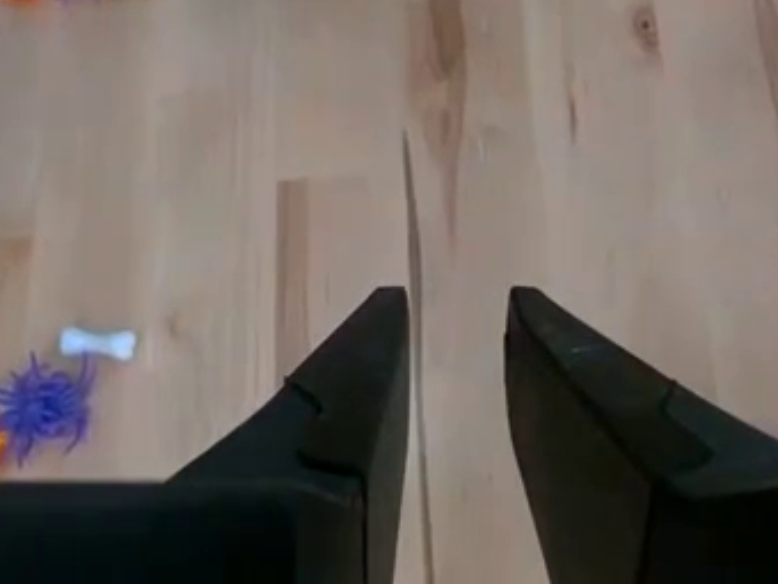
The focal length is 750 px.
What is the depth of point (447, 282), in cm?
23.2
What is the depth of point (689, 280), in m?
0.222
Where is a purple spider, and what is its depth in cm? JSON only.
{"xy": [42, 404], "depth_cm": 23.4}
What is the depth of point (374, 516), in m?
0.063
